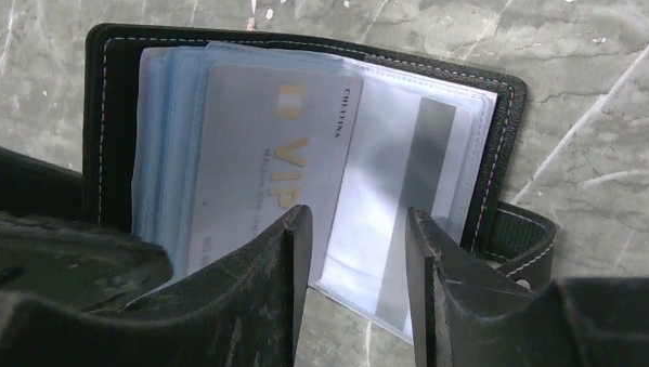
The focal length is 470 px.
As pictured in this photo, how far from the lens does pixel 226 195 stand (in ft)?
0.487

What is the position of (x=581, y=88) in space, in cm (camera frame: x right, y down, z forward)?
(7.6, -2.8, 13.1)

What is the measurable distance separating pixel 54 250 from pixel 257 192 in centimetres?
5.8

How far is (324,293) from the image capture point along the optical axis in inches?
7.94

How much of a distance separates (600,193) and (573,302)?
122mm

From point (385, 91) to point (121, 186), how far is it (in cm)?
8.8

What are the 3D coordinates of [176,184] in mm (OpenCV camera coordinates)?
(-41, 0, 136)

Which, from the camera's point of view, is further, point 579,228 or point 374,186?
point 374,186

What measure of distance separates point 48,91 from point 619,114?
0.972 feet

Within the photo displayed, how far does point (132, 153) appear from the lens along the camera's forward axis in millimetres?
132

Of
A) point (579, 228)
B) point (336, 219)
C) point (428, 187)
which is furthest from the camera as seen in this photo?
point (336, 219)

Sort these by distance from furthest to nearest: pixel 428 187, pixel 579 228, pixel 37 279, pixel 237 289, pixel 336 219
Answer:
1. pixel 336 219
2. pixel 428 187
3. pixel 579 228
4. pixel 37 279
5. pixel 237 289

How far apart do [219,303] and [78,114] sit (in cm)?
23.9

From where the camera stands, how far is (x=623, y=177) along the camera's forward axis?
130 millimetres

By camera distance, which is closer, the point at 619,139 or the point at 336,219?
the point at 619,139

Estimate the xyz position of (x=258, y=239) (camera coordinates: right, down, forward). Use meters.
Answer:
(-0.016, 0.014, 0.118)

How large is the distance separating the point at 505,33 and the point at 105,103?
0.115 meters

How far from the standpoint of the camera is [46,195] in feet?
0.428

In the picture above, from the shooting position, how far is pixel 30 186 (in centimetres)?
12.8

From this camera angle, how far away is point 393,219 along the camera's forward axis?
17.2cm

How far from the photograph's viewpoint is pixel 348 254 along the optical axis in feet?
0.614

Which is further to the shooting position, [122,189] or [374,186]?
[374,186]

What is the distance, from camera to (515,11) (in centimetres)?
13.6
